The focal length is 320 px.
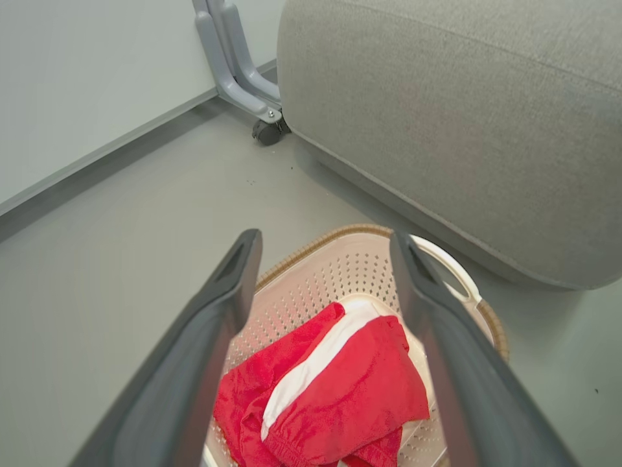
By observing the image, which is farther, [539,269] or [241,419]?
[539,269]

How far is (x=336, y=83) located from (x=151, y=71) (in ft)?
1.45

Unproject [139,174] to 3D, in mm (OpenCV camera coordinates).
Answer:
(-379, -131, 698)

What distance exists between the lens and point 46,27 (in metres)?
0.48

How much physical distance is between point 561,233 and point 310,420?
0.31 metres

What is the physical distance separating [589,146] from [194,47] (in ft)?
2.36

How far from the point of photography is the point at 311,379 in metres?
0.35

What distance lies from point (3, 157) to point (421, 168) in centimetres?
68.9

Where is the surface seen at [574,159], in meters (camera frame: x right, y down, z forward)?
(0.235, -0.065, 0.270)

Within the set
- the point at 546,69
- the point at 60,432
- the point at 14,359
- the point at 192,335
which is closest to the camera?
the point at 192,335

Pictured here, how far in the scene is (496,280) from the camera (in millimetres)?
493

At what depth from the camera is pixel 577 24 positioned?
0.27m

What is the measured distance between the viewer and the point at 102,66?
0.57 metres

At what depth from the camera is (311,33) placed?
41.8 centimetres

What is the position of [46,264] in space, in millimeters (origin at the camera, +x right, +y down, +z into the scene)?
(-485, 58, 574)

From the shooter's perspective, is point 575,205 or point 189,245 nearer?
point 575,205

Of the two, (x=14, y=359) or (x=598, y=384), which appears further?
(x=14, y=359)

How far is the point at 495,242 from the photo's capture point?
38.1cm

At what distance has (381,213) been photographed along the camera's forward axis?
23.20 inches

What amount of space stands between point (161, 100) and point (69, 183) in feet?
0.91

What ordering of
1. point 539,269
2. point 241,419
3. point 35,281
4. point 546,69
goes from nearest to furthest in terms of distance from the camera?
point 546,69, point 241,419, point 539,269, point 35,281

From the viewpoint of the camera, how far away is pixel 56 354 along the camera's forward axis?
1.570ft

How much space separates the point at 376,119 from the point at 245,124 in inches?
18.32
